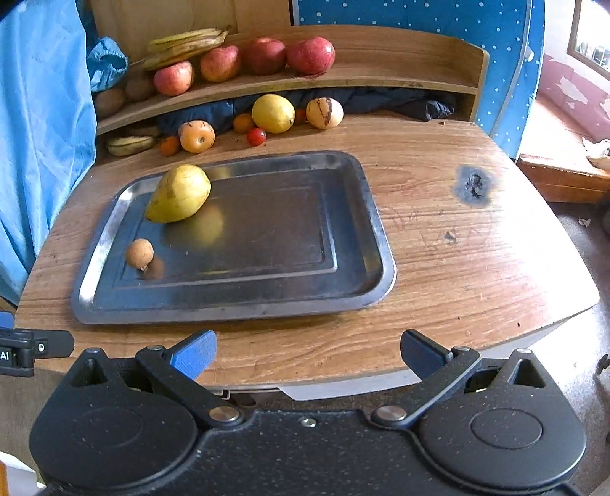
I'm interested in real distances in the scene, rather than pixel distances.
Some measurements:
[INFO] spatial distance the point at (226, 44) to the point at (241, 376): 47.9 cm
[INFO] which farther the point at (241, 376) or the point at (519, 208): the point at (519, 208)
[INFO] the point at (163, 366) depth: 7.3 cm
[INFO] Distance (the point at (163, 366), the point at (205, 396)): 2.1 cm
